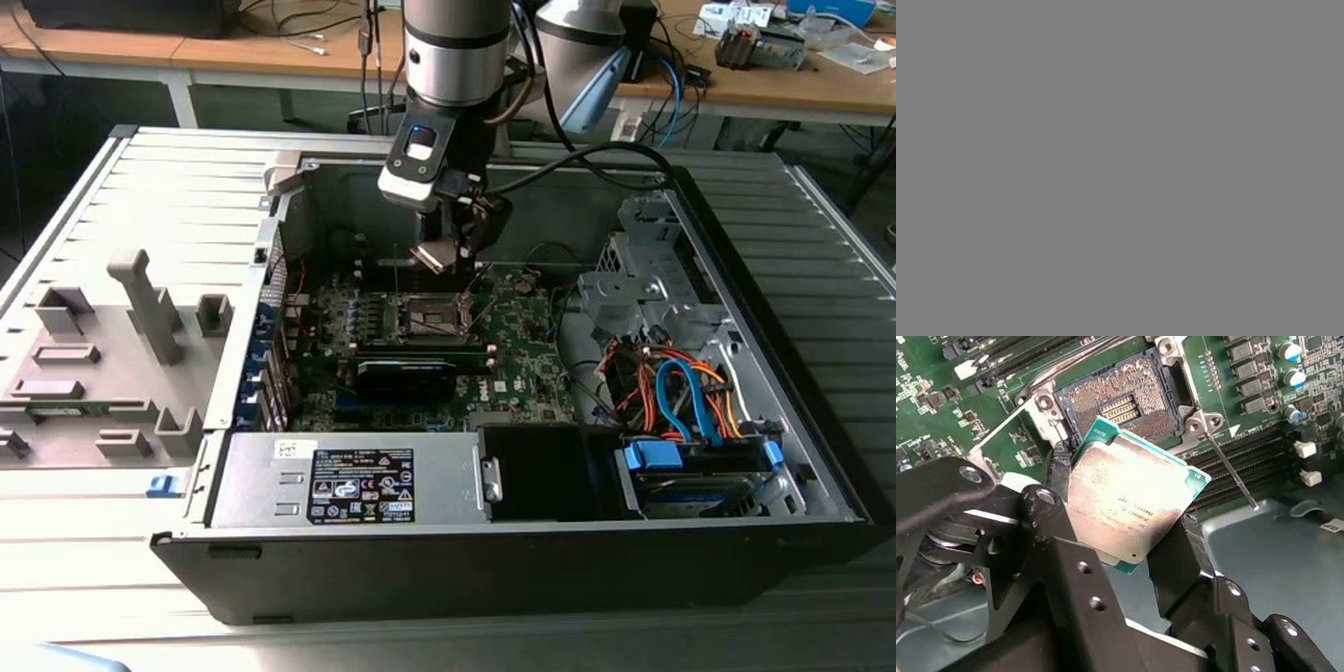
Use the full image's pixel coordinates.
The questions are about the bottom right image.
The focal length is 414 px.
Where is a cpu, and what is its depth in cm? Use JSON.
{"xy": [1128, 496], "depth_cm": 14.1}
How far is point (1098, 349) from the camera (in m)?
0.199
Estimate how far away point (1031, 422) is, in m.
0.237
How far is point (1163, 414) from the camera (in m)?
0.231
